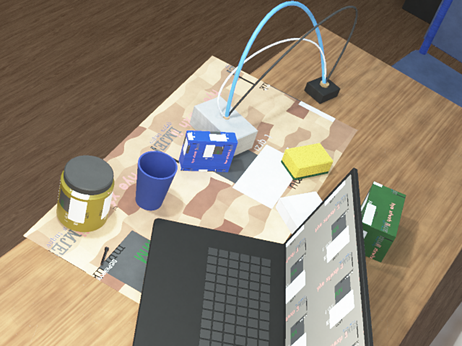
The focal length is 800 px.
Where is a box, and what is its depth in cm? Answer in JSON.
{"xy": [380, 219], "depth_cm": 144.4}
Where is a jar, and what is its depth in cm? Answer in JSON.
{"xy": [85, 193], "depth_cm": 128.5}
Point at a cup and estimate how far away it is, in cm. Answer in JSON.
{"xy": [152, 187], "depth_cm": 137.2}
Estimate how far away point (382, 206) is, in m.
1.471
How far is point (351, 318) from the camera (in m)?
1.111
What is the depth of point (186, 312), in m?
1.272
